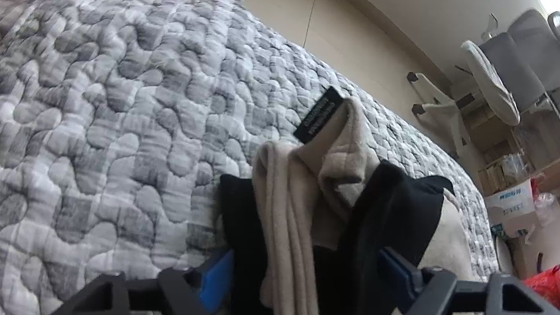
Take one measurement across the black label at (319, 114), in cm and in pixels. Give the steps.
Physical size ≈ 3.5 cm
Endpoints: (299, 140), (337, 92)
Apparent size = sqrt((337 - 299)^2 + (140 - 92)^2) = 61 px
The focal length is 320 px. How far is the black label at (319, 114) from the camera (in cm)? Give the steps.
Depth = focal length * physical size / apparent size = 320 * 3.5 / 61 = 18.4 cm
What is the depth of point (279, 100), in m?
0.241
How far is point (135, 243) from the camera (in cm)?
12.7
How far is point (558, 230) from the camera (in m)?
1.508
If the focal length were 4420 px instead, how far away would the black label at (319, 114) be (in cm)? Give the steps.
Depth = focal length * physical size / apparent size = 4420 * 3.5 / 61 = 253.6 cm
